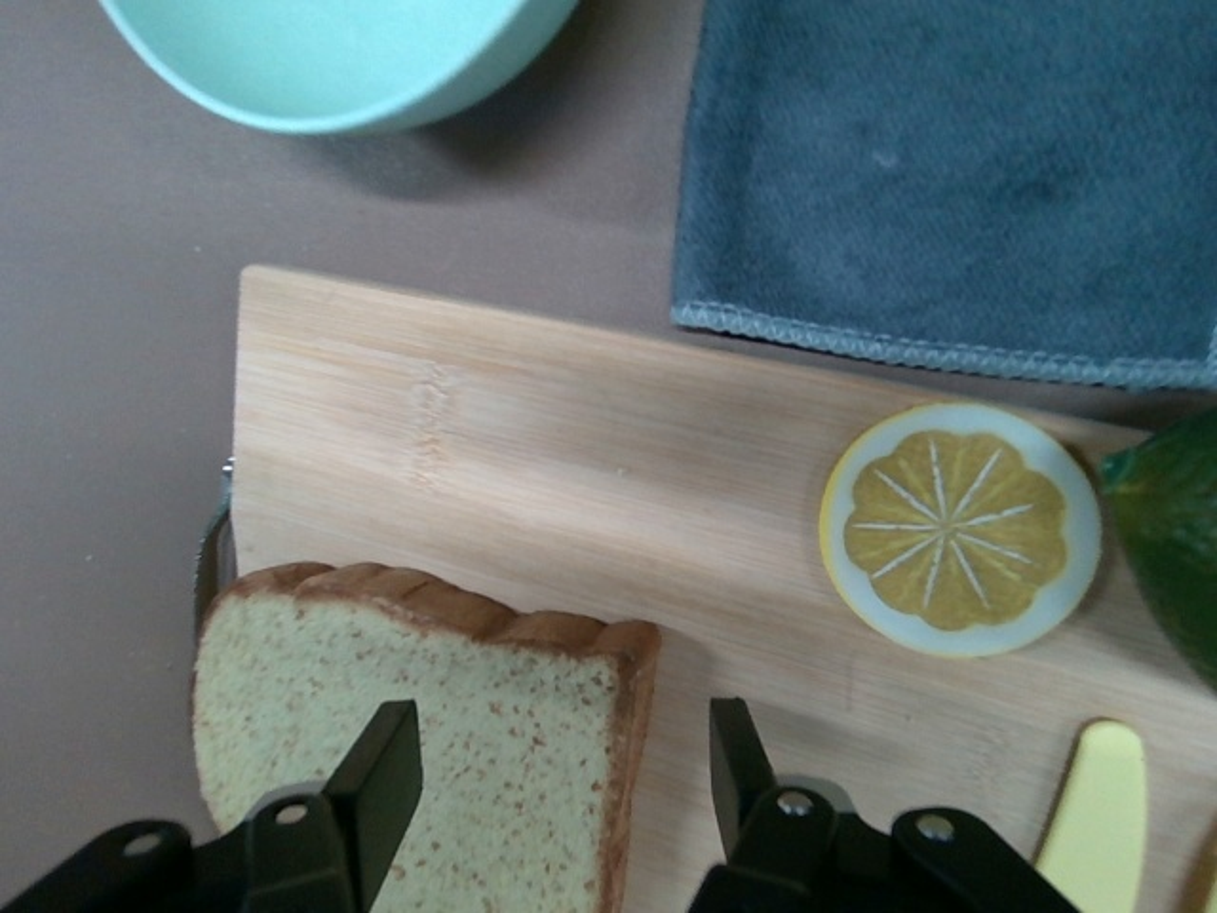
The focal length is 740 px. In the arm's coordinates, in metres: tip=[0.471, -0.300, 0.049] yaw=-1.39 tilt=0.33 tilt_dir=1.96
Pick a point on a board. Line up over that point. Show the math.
Board: at (628, 476)
Spot straight below the gripper: (597, 681)
Offset right in the image ≈ 0.003 m
Offset up in the image ≈ 0.050 m
Image right, in the arm's axes = (cos(yaw), sin(yaw)) = (cos(-1.39), sin(-1.39)) = (0.180, -0.984)
Image up, in the arm's axes = (-sin(yaw), cos(yaw)) = (0.984, 0.180)
Move = offset right * image right + offset up * image up = 0.003 * (0.180, -0.984) + 0.050 * (0.984, 0.180) = (0.050, 0.006) m
New position = tip + move = (0.471, -0.300) + (0.050, 0.006) = (0.521, -0.294) m
Distance to move = sqrt(0.050^2 + 0.006^2) = 0.050 m
Lined up to begin with (within 0.02 m)? 0.050 >= 0.02, so no
